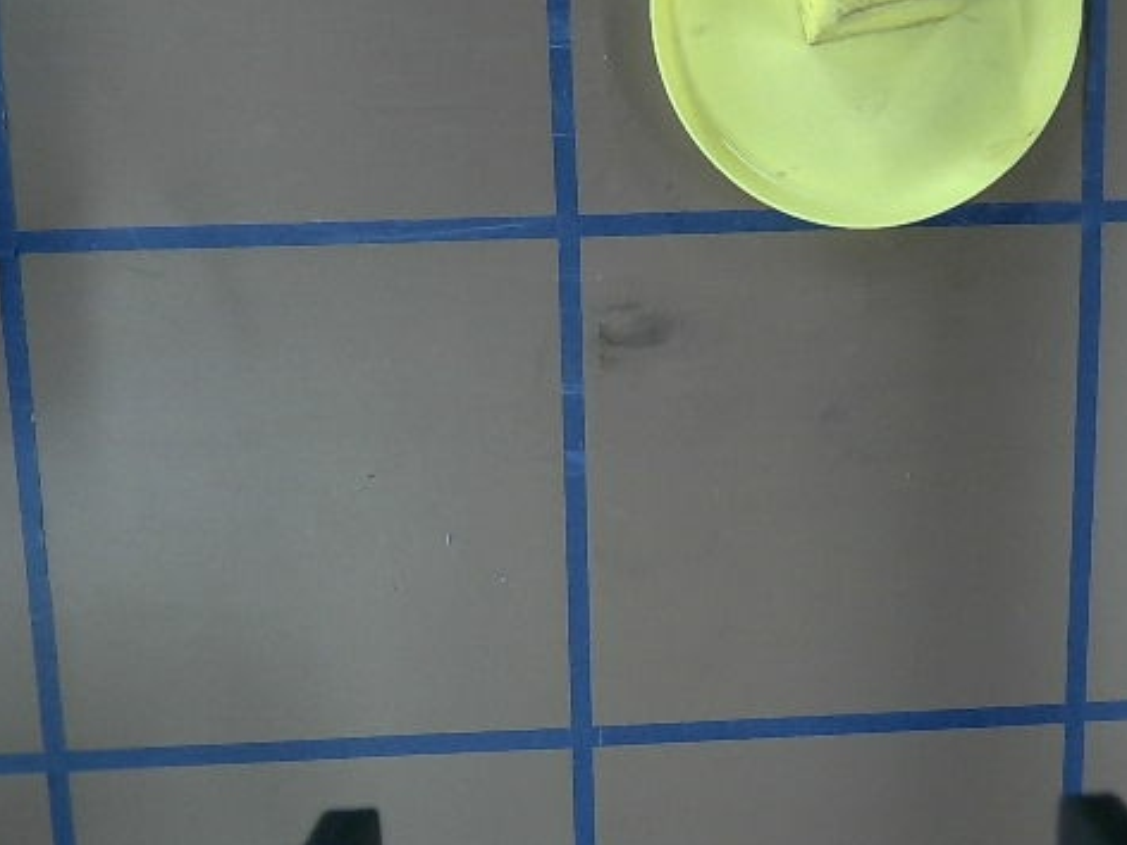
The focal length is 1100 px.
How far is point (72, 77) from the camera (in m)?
0.473
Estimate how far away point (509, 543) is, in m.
0.512
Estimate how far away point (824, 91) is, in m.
0.486
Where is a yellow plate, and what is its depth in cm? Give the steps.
Location: (870, 130)
Opposite edges: (653, 34), (1078, 34)
Size in pixels = 1078 − 653 = 425 px
Actual size ≈ 18.3 cm
Depth = focal length × actual size / size in pixels = 1100 × 18.3 / 425 = 47.4 cm
